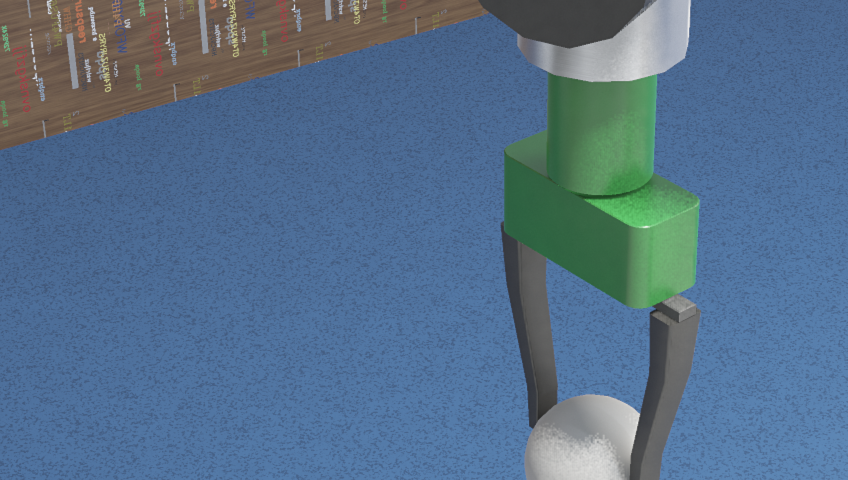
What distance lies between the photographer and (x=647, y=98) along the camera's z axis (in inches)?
37.93

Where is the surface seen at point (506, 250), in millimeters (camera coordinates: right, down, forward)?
(40, 5, 1064)

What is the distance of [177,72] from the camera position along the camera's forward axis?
151.40 inches

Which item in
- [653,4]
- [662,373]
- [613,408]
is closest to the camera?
[653,4]

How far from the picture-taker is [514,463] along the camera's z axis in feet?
9.608

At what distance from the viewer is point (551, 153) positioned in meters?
0.985

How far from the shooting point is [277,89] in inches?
153.53

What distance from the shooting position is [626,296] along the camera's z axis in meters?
0.981

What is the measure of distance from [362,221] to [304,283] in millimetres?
202

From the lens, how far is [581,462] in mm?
1052

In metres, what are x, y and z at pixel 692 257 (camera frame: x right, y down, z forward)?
(0.120, 0.008, 0.988)

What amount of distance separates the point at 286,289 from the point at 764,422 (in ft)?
2.511

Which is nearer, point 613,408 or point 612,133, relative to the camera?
point 612,133

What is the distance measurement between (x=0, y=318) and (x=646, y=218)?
2.419m

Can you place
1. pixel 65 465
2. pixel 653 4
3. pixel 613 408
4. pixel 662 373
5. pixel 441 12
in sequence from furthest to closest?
pixel 441 12
pixel 65 465
pixel 613 408
pixel 662 373
pixel 653 4

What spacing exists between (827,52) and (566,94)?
10.170ft

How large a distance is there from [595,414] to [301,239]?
2402 millimetres

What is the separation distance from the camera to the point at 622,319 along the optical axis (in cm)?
322.6

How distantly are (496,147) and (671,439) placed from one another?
2.847 ft

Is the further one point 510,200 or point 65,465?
point 65,465

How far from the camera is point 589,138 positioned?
0.965 m

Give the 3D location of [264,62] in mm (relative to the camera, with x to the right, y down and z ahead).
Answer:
(-285, -317, 3932)
